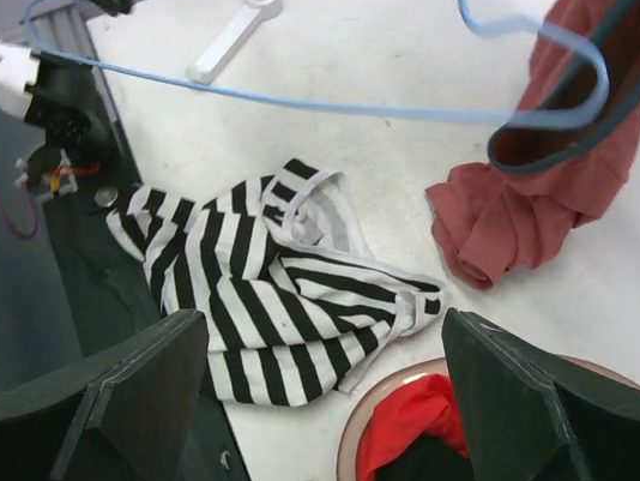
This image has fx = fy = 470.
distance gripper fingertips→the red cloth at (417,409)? About 0.311 metres
